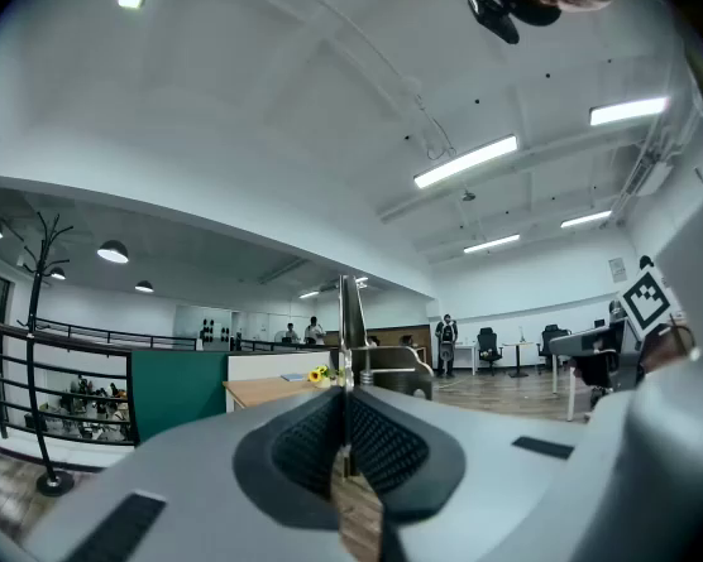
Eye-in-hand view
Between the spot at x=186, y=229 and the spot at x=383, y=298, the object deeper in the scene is the spot at x=383, y=298.
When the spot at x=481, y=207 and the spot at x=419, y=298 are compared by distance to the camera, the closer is the spot at x=481, y=207.
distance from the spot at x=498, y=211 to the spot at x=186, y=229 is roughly 7.12 m
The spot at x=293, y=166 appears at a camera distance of 2.36 m.
